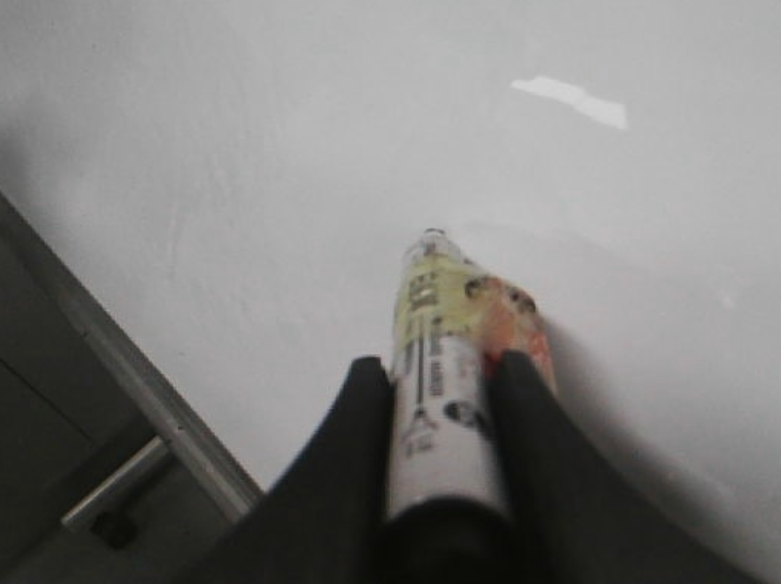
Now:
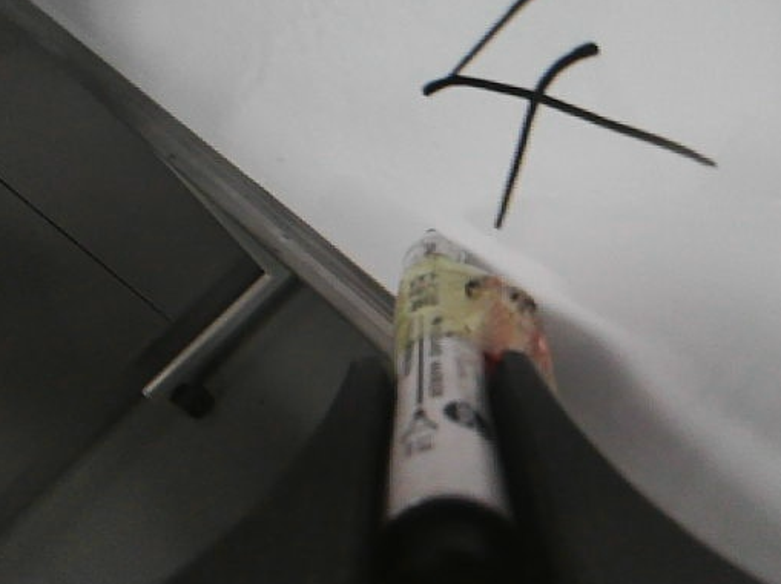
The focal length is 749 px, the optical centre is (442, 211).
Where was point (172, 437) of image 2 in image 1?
[89, 571]
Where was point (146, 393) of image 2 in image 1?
[65, 521]
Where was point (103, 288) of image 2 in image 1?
[30, 411]
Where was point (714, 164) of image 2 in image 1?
hidden
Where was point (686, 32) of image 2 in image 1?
hidden
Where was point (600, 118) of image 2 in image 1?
hidden
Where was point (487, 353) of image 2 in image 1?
on the gripper
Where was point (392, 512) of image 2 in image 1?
on the gripper
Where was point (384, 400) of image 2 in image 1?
on the gripper
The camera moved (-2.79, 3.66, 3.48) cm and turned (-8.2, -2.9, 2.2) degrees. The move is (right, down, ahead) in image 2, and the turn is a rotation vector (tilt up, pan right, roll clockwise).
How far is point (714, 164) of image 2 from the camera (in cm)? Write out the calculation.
In image 1: hidden, so can't triangulate
Estimated depth ≈ 15.9 cm
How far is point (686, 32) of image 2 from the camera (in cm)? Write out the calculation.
In image 1: hidden, so can't triangulate
Estimated depth ≈ 15.9 cm
